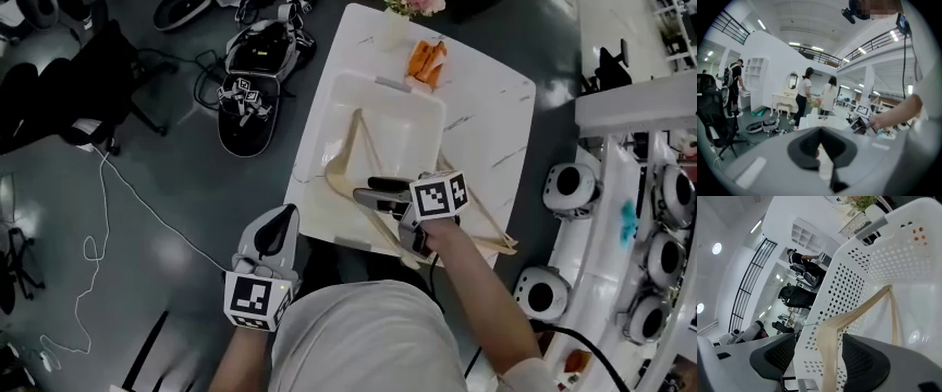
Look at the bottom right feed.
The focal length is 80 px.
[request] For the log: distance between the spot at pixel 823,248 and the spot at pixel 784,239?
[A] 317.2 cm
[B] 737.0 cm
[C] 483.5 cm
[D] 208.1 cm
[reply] [D]
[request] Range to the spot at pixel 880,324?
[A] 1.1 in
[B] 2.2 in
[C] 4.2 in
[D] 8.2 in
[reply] [D]
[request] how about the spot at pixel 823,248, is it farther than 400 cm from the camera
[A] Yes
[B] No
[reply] [B]
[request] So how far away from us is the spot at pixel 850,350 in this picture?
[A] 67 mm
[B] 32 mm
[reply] [A]
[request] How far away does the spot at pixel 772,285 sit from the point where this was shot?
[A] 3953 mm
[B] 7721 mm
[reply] [A]
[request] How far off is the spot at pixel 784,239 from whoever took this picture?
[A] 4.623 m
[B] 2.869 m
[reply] [B]
